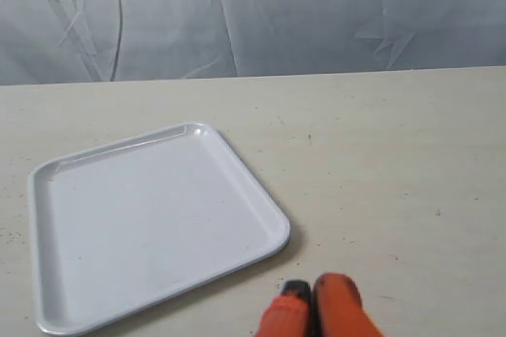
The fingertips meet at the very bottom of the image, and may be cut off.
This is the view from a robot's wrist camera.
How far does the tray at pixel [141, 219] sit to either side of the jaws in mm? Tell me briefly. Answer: Approximately 145 millimetres left.
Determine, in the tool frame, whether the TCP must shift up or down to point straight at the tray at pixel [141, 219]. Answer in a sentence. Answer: Shift down.
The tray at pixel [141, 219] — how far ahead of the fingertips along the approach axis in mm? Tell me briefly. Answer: The tray at pixel [141, 219]: 285 millimetres.
